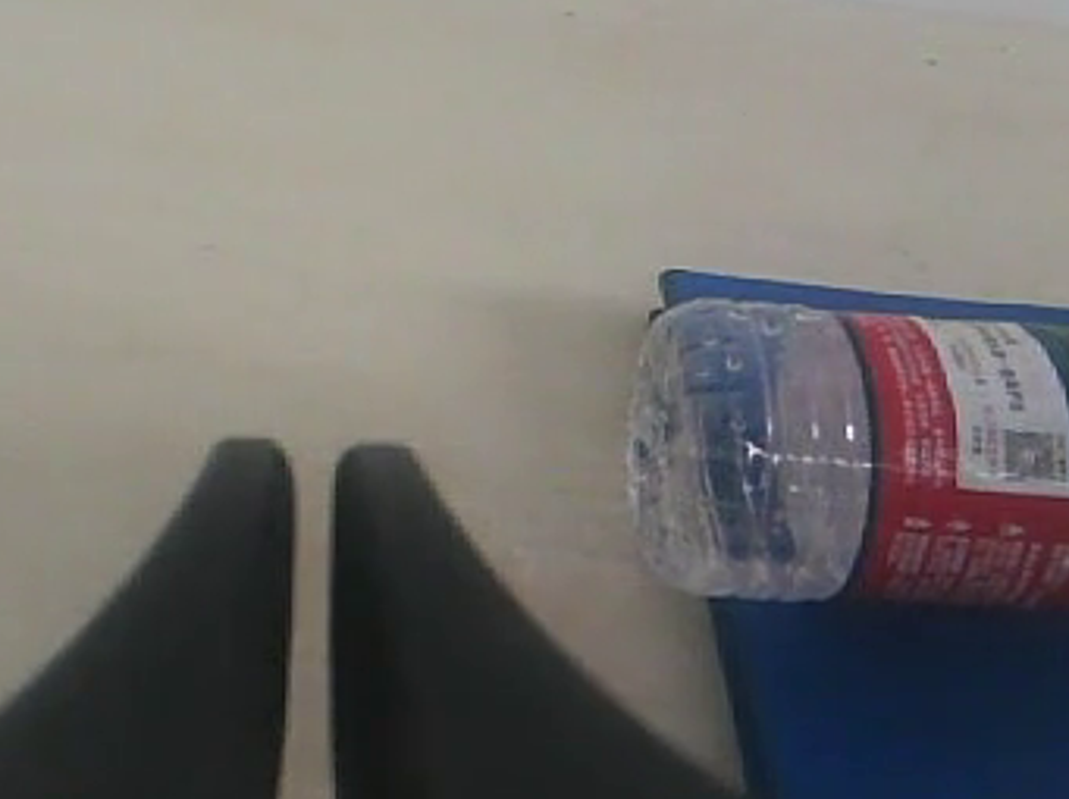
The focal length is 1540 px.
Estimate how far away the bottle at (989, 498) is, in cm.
30.9
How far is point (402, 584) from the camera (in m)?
0.090
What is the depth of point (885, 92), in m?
0.614
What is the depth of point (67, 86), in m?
0.547
